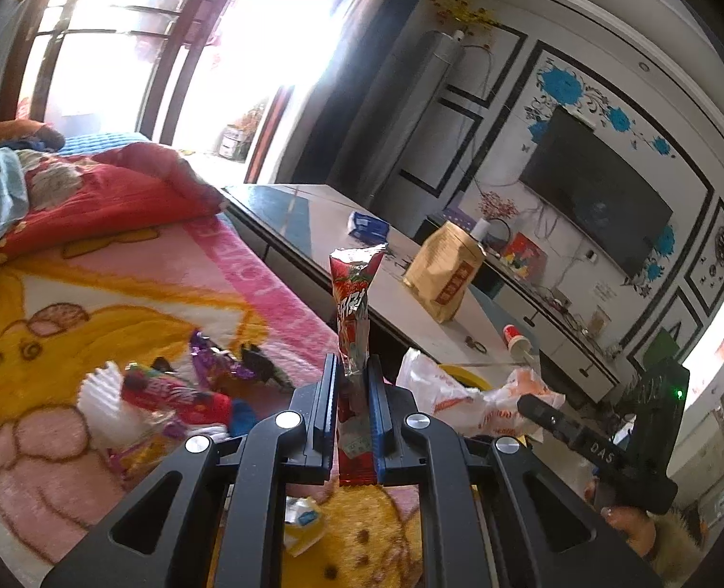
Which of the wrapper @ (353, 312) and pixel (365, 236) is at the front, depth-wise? wrapper @ (353, 312)
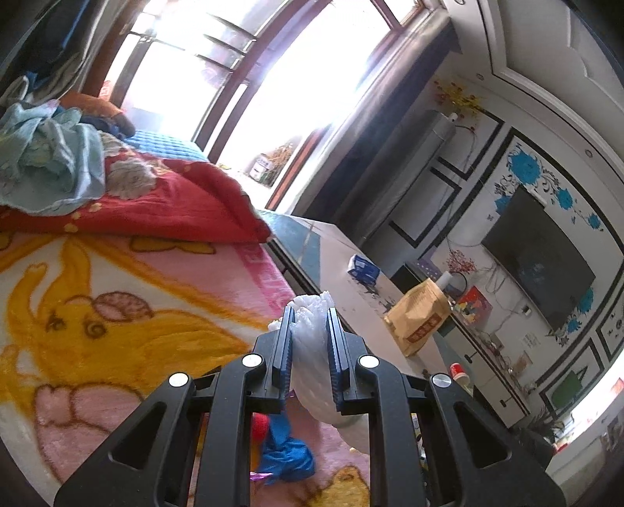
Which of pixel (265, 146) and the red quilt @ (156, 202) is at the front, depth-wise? red quilt @ (156, 202)
